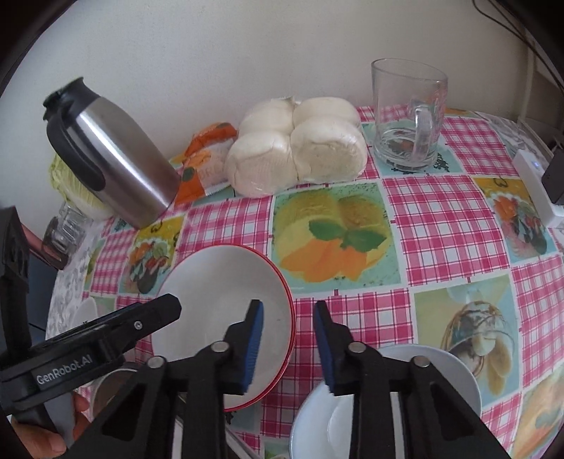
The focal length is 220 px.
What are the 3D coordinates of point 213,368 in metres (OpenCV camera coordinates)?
(-0.026, 0.042, 0.066)

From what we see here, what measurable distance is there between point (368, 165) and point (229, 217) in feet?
0.56

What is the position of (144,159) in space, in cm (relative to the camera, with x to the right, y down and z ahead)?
(-20.3, -12.8, 24.4)

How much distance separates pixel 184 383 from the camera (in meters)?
0.06

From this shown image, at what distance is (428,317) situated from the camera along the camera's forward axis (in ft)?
0.45

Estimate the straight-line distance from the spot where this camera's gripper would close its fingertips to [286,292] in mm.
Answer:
16

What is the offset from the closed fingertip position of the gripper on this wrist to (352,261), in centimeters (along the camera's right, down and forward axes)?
(5.5, -2.6, 4.8)

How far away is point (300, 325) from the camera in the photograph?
0.548ft

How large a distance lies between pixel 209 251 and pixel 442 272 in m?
0.19

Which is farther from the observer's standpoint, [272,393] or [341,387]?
[272,393]

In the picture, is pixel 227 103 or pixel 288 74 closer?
pixel 288 74

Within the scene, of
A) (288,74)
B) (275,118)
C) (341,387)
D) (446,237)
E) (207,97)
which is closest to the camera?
(341,387)

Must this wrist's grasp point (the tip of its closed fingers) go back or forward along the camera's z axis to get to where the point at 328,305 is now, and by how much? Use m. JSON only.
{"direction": "forward", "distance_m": 0.039}

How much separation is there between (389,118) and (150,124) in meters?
0.44

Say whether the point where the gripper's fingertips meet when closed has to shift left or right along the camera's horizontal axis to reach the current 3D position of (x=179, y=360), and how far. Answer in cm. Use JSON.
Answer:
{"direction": "left", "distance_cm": 4.6}

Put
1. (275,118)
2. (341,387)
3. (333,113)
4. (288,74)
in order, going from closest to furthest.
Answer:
(341,387), (333,113), (275,118), (288,74)

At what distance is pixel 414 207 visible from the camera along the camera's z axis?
0.18 meters

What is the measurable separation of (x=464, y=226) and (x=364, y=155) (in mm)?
122

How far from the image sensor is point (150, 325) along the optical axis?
0.356 ft

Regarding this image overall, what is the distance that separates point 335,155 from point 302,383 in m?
0.20

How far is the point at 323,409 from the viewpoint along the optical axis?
98 mm

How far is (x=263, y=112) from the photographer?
0.21m

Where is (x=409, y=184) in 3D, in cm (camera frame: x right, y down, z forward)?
(13.1, -6.8, 19.6)

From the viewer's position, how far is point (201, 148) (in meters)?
0.28

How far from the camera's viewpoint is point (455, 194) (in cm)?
17.4

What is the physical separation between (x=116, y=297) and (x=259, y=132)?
0.30 m

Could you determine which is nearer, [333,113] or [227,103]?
[333,113]
